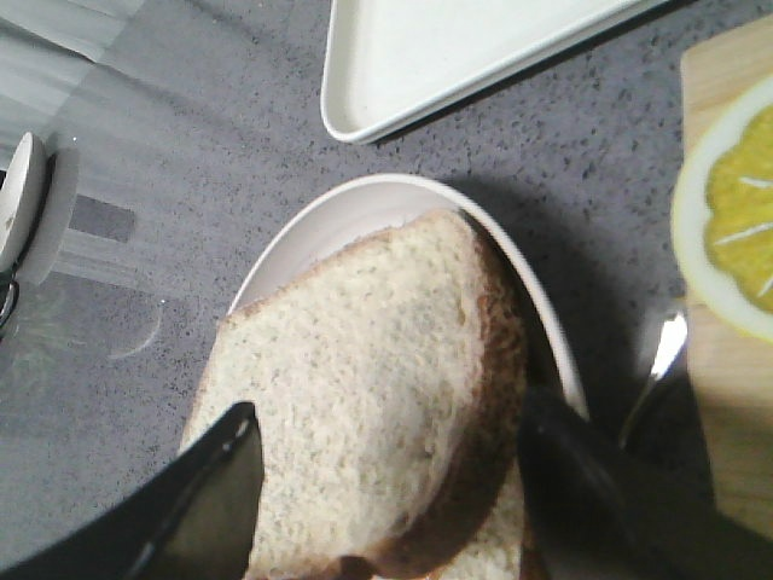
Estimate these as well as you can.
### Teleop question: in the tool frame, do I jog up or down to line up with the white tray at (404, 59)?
Go up.

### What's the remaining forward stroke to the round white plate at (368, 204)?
4.5 in or so.

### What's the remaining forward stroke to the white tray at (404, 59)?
7.1 in or so.

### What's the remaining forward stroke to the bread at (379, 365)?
1.6 in or so.

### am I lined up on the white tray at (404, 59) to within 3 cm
no

